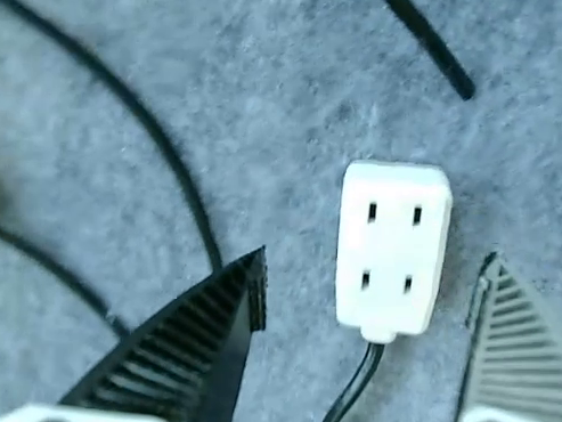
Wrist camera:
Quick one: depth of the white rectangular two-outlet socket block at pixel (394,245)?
15.2 cm
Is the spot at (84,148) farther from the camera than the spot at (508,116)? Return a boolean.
true
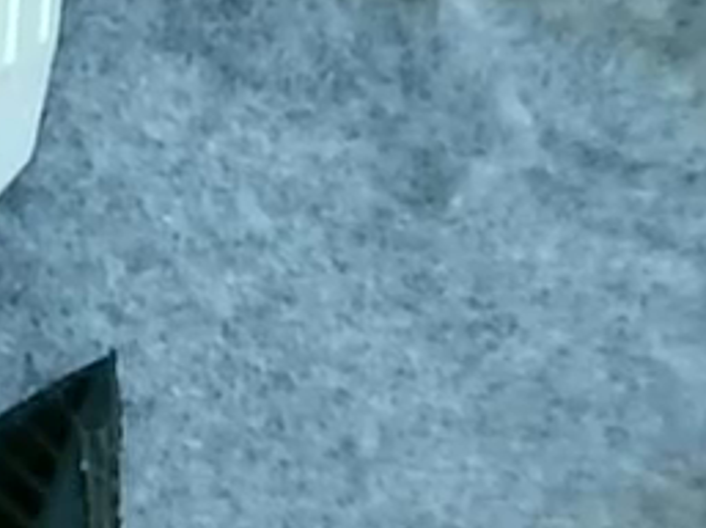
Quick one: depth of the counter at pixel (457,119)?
11.5 cm
